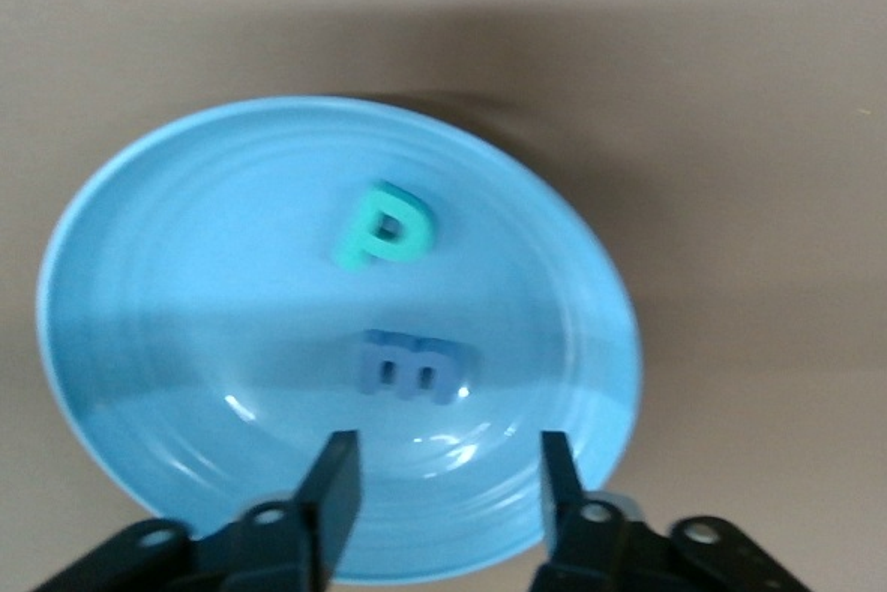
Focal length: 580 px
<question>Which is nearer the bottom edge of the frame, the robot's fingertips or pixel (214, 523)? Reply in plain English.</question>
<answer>Pixel (214, 523) is nearer the bottom of the frame than the robot's fingertips.</answer>
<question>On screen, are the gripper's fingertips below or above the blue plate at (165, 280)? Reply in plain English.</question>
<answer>The gripper's fingertips appear below the blue plate at (165, 280) in the picture.</answer>
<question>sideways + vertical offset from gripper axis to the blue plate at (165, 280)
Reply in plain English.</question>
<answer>To center the blue plate at (165, 280) on the tool axis, the gripper moves 0.10 m left and 0.05 m up.</answer>
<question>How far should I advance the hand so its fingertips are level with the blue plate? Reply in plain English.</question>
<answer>Roughly 0.03 m.</answer>
